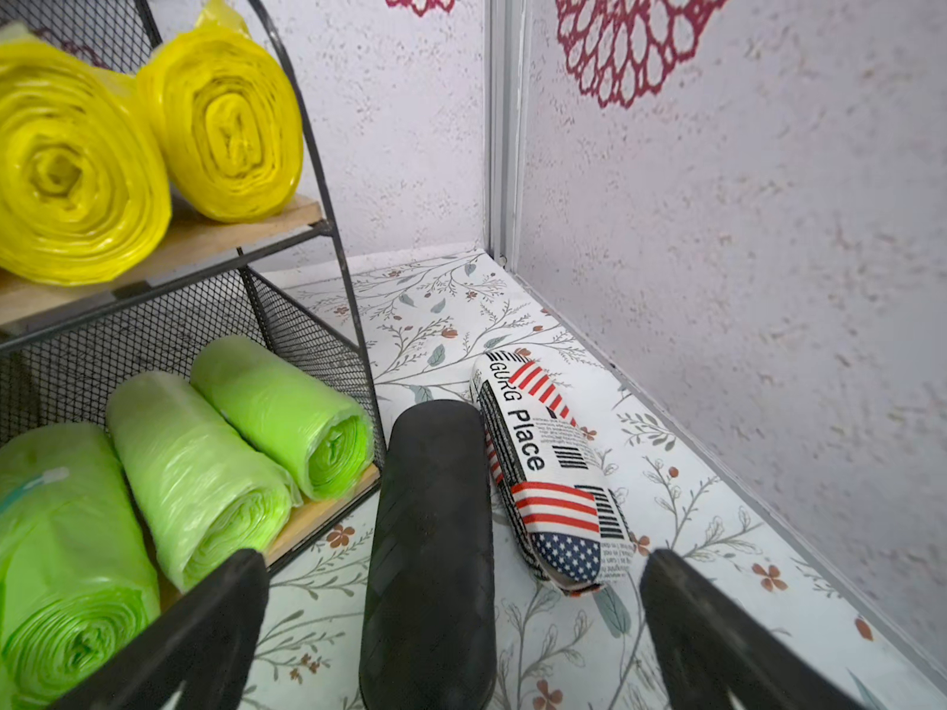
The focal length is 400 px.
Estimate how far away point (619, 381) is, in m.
0.324
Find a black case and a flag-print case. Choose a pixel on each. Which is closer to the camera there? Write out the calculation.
Black case: at (430, 522), depth ≈ 19.2 cm
Flag-print case: at (554, 474), depth ≈ 21.7 cm
Depths: 19.2 < 21.7
Answer: black case
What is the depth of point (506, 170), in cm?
51.2
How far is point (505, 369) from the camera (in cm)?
28.3
